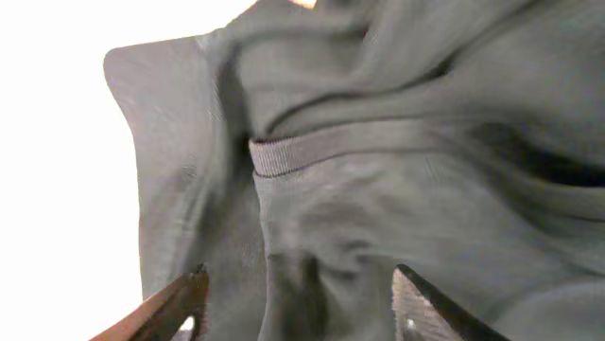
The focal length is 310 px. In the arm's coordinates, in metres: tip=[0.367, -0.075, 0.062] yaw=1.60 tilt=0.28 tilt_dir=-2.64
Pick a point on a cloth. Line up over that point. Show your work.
Cloth: at (412, 107)
Going straight down, the gripper lands at: (319, 206)
Error right in the picture: about 0.045 m
Error up in the picture: about 0.053 m
Picture right, in the arm's axes = (cos(yaw), sin(yaw)) = (cos(1.60), sin(1.60)) = (-0.029, 1.000)
Picture up, in the arm's axes = (-sin(yaw), cos(yaw)) = (-1.000, -0.029)
Move = error right * picture right + error up * picture up = 0.045 * (-0.029, 1.000) + 0.053 * (-1.000, -0.029) = (-0.054, 0.043) m
New position = tip + move = (0.367, -0.075) + (-0.054, 0.043) = (0.313, -0.032) m
Distance to move = sqrt((-0.054)^2 + 0.043^2) = 0.069 m
Lined up already (within 0.02 m)? 0.069 >= 0.02, so no
